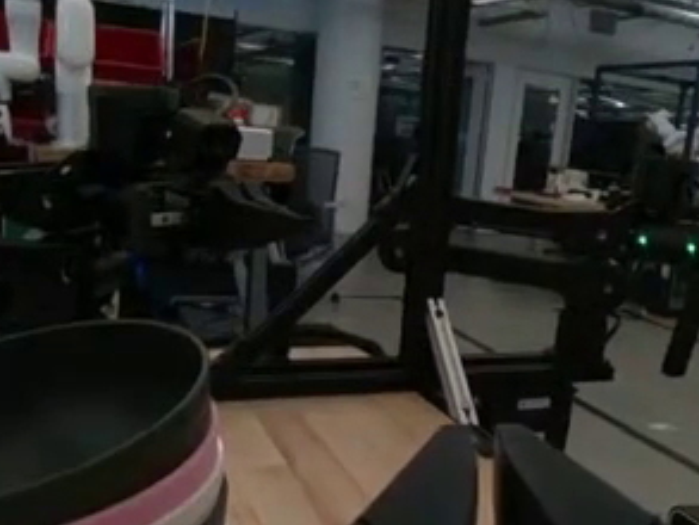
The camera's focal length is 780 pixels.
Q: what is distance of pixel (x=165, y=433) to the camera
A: about 29.5 centimeters
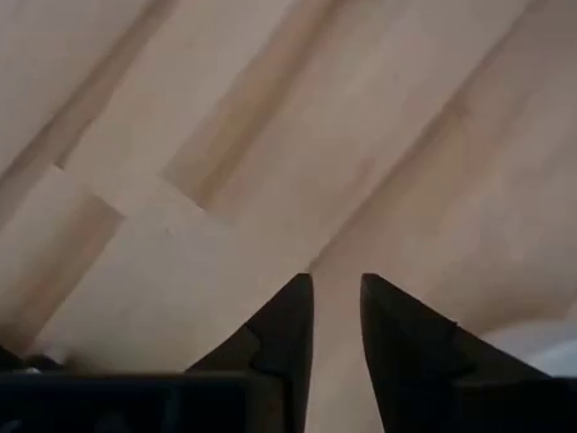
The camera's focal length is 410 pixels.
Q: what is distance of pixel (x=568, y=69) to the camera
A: about 21.9 centimeters
